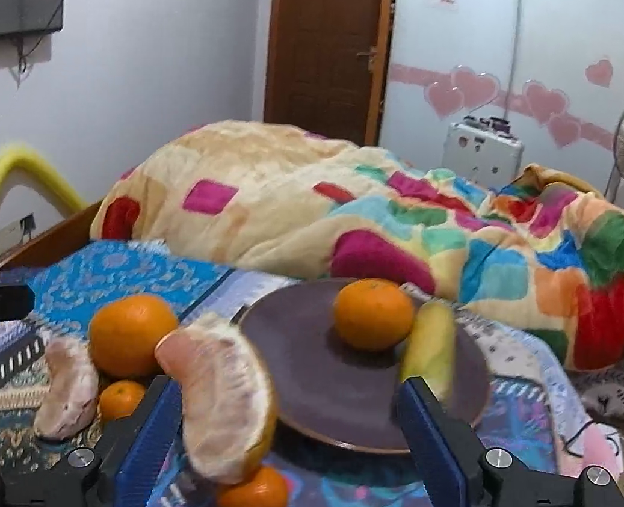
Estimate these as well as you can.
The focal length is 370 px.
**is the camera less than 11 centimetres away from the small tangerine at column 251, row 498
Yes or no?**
No

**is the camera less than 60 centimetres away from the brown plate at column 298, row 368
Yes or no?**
Yes

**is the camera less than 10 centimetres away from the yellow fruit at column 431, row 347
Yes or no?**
No

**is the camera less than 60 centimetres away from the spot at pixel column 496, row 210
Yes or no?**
No

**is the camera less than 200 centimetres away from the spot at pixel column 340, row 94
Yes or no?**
No

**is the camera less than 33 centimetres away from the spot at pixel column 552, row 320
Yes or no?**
No

